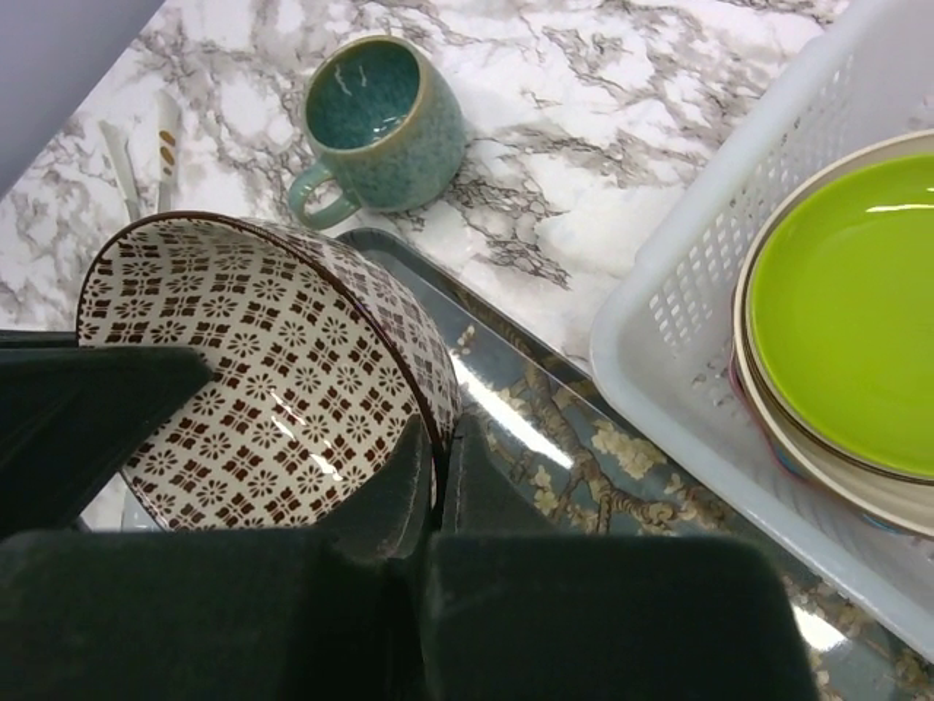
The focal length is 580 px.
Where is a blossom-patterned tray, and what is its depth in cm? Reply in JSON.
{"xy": [572, 456], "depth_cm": 35.4}
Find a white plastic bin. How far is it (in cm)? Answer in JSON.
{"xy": [857, 88], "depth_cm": 29.6}
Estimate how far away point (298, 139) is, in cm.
49.3
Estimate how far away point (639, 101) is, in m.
0.41
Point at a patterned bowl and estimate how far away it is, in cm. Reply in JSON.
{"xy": [326, 354], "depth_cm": 18.7}
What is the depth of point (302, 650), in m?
0.04
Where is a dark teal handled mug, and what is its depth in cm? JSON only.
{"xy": [381, 113], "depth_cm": 44.2}
